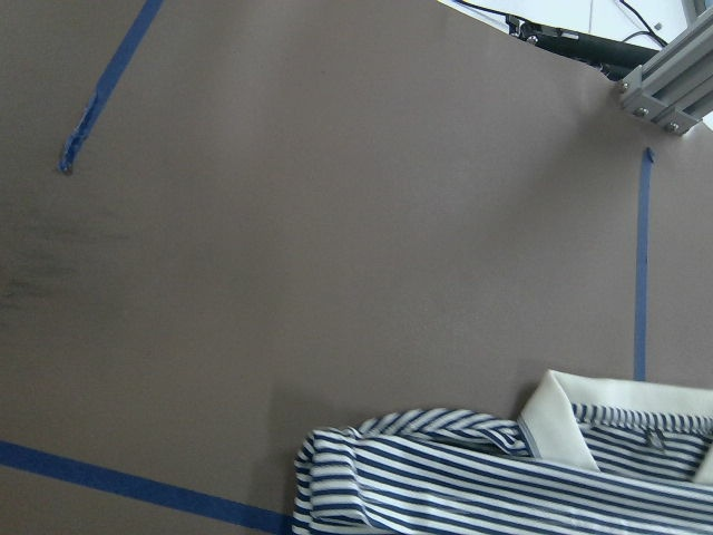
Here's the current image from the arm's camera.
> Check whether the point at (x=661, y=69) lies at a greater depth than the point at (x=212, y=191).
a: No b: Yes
b
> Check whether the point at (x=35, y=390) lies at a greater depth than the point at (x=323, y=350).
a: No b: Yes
a
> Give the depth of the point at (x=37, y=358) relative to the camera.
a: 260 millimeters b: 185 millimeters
a
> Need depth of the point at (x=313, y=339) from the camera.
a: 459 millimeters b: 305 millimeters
b
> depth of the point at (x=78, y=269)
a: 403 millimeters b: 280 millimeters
b
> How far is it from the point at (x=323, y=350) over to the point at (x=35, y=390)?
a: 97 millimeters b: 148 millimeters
b
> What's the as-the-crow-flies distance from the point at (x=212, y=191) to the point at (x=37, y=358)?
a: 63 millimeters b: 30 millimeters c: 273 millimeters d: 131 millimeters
d
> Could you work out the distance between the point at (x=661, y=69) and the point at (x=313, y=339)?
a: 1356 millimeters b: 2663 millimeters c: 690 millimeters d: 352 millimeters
d
